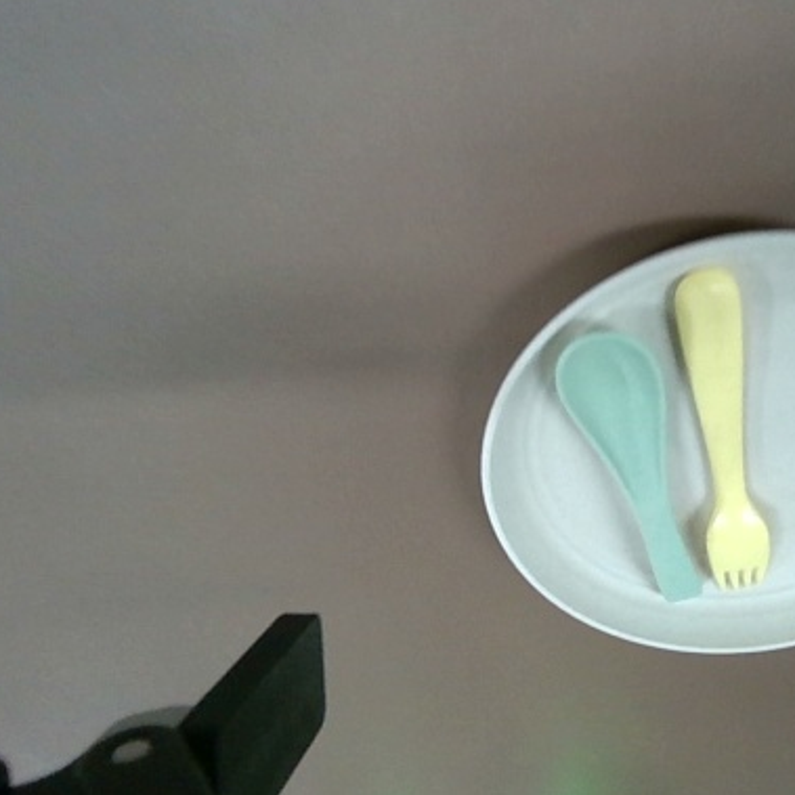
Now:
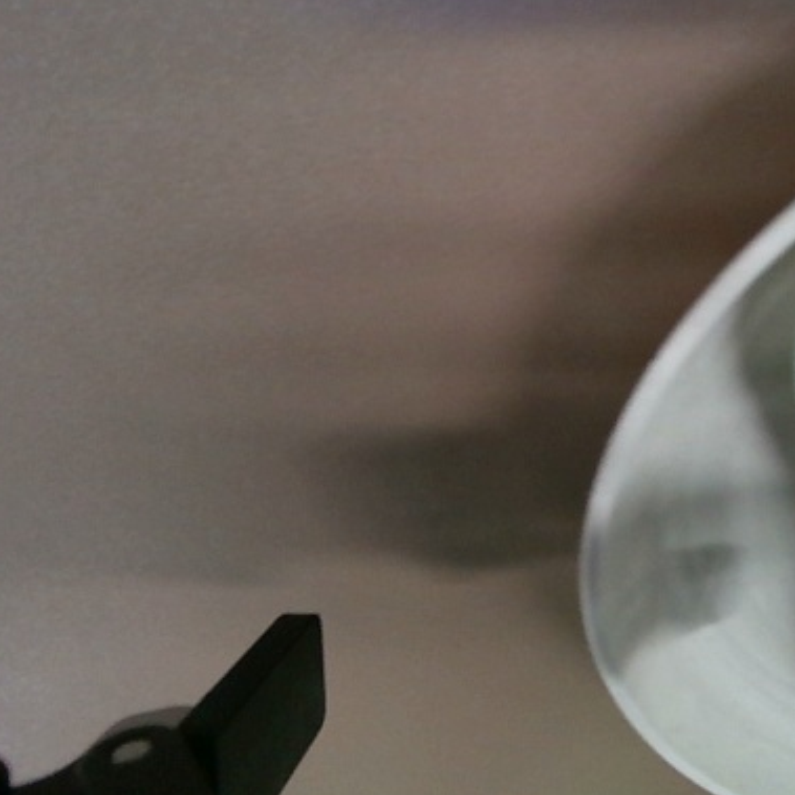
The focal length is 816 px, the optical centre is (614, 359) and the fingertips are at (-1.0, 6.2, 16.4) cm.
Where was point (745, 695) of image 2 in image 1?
[589, 567]
